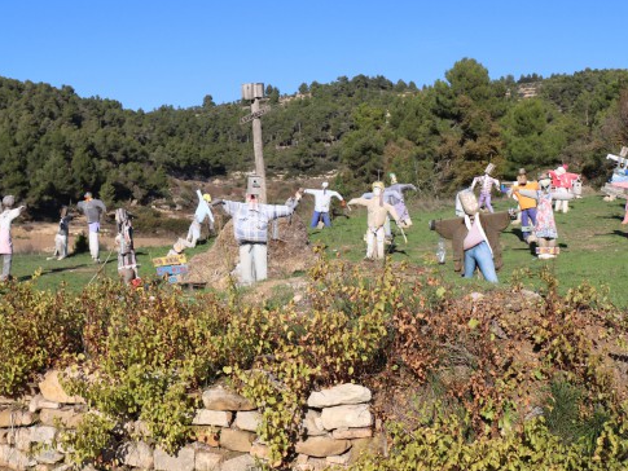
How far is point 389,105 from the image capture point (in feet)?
263

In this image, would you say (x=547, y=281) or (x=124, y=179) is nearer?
(x=547, y=281)

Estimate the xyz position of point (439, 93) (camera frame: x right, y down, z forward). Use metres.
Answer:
(8.67, -9.80, 51.02)

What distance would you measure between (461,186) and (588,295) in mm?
34684

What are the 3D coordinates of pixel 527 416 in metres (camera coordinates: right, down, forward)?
(1.84, 1.56, 6.36)

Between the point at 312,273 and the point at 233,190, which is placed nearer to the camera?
the point at 312,273

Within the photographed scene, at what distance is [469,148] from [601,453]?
136 feet

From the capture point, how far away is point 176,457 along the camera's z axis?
7032 millimetres

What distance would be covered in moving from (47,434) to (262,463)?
255 centimetres

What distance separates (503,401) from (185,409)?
289 cm

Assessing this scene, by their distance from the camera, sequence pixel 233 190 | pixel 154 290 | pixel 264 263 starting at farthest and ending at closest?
pixel 233 190, pixel 264 263, pixel 154 290

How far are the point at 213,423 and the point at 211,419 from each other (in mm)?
43

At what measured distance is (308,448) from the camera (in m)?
6.55

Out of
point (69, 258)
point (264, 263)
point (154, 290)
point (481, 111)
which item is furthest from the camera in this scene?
point (481, 111)

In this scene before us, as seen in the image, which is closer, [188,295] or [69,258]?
[188,295]

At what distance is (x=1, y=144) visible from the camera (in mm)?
49644

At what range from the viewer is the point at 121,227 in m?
14.2

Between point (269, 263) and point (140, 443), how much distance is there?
6.84m

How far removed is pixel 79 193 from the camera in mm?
49395

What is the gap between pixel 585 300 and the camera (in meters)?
7.25

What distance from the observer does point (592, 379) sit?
21.3 feet

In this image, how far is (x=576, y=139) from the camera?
164 ft

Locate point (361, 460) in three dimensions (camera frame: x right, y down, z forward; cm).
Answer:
(40, 186, 609)
